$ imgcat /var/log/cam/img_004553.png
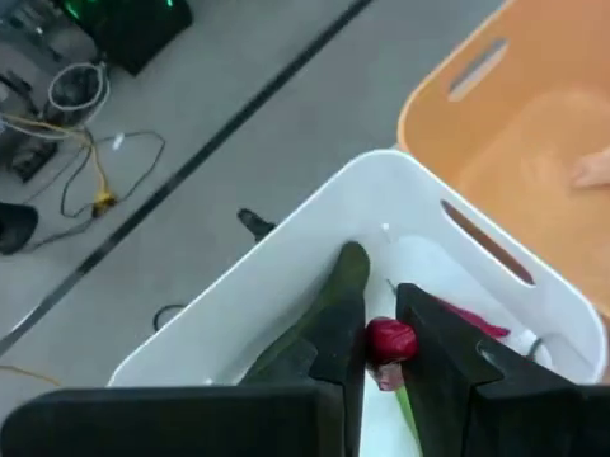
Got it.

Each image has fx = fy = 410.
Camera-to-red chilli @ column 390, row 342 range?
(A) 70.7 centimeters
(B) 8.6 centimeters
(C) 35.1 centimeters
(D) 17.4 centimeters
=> (B) 8.6 centimeters
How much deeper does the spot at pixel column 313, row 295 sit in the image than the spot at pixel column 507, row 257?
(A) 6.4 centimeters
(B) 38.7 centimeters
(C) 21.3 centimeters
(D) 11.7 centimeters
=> (A) 6.4 centimeters
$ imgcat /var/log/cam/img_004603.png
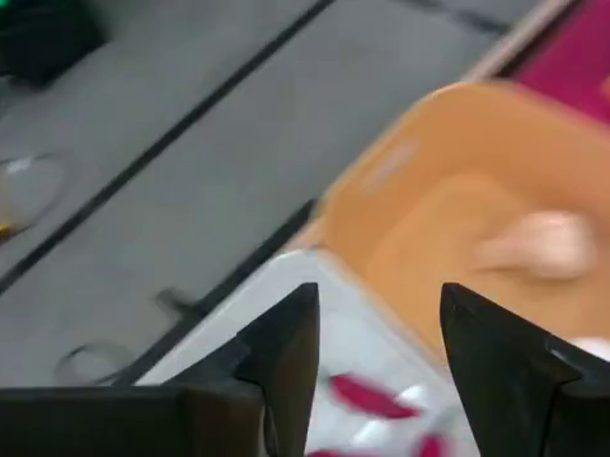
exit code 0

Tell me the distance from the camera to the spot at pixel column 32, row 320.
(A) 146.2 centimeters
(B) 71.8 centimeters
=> (A) 146.2 centimeters
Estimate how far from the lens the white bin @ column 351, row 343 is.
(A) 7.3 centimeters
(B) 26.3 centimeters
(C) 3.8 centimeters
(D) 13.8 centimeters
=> (B) 26.3 centimeters
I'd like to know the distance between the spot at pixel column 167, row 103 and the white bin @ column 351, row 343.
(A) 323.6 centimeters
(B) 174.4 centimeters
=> (B) 174.4 centimeters
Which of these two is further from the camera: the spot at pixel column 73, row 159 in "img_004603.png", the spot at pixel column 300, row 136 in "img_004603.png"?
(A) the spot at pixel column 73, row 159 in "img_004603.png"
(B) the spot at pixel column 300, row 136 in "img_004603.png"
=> (A) the spot at pixel column 73, row 159 in "img_004603.png"
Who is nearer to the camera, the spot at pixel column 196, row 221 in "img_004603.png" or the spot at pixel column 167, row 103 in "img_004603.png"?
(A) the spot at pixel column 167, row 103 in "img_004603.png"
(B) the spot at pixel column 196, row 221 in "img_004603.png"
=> (B) the spot at pixel column 196, row 221 in "img_004603.png"
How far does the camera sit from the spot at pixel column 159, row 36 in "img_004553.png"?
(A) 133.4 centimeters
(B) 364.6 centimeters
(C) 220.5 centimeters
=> (C) 220.5 centimeters
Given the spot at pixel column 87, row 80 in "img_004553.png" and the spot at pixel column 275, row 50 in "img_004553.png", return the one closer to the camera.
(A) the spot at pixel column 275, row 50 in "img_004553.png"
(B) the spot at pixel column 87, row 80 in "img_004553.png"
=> (A) the spot at pixel column 275, row 50 in "img_004553.png"
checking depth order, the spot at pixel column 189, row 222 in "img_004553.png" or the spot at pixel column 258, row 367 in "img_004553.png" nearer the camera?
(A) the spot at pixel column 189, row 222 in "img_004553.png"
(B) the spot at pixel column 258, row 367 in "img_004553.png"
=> (B) the spot at pixel column 258, row 367 in "img_004553.png"
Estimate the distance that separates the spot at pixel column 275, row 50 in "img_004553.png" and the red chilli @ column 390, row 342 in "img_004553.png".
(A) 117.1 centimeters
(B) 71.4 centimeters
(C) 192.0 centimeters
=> (C) 192.0 centimeters
